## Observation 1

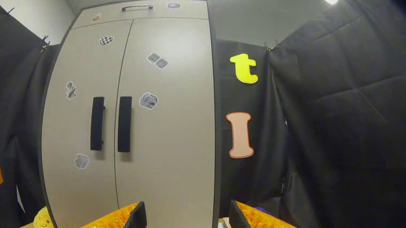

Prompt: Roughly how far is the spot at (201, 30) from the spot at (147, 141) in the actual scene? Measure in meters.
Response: Straight line: 0.405 m.

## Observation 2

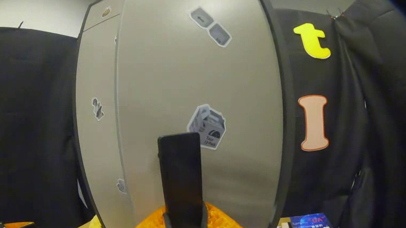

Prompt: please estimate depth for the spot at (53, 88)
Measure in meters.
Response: It's roughly 0.360 m from the lens.

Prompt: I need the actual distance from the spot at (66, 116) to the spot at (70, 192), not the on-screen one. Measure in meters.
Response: Best guess: 0.261 m.

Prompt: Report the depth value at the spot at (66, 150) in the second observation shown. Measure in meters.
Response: Somewhere near 0.357 m.

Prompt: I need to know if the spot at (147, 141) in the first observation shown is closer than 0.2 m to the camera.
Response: no

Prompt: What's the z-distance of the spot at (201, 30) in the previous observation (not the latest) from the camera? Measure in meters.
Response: About 0.483 m.

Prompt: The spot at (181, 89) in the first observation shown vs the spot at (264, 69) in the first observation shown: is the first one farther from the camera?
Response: no

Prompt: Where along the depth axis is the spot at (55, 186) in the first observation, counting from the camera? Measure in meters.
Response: About 0.337 m.

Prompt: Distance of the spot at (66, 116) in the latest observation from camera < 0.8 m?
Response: yes

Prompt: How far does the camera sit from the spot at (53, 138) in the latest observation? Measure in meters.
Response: Its depth is about 0.347 m.

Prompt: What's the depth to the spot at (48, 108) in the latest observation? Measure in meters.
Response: Maybe 0.349 m.

